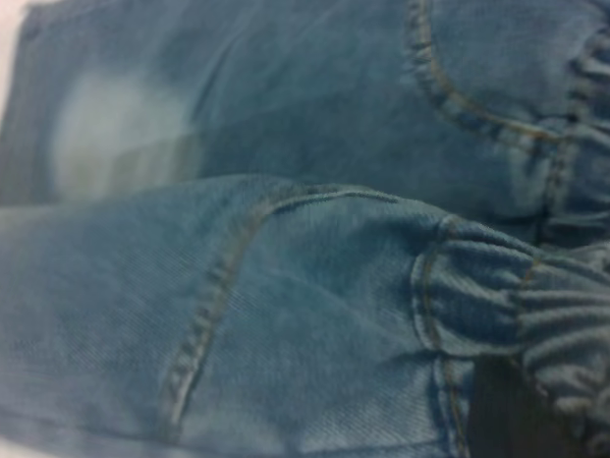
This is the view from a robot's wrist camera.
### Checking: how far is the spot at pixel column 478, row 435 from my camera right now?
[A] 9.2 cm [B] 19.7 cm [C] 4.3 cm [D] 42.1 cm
A

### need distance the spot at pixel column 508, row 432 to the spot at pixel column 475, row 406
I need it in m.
0.008 m

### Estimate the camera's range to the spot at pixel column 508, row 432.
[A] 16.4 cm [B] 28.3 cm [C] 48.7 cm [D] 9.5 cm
D

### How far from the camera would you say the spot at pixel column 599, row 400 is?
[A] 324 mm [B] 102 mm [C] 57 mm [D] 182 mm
B

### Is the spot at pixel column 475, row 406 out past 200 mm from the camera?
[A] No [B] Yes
A

